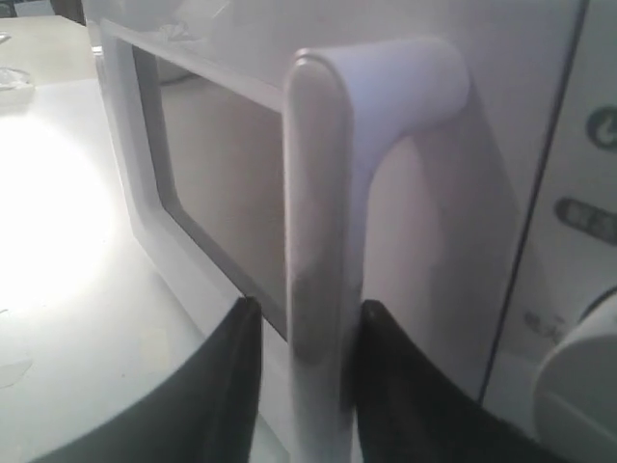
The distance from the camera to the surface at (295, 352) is 110 mm.
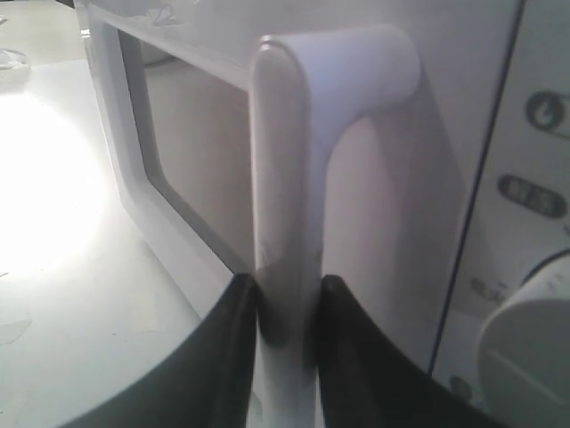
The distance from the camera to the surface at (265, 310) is 96 mm.
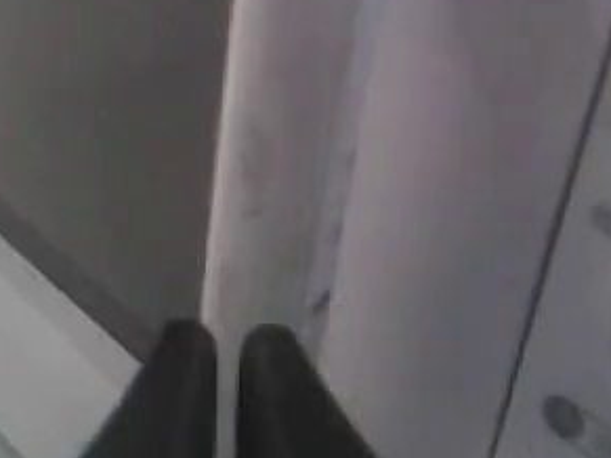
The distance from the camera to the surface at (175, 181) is 240 mm.
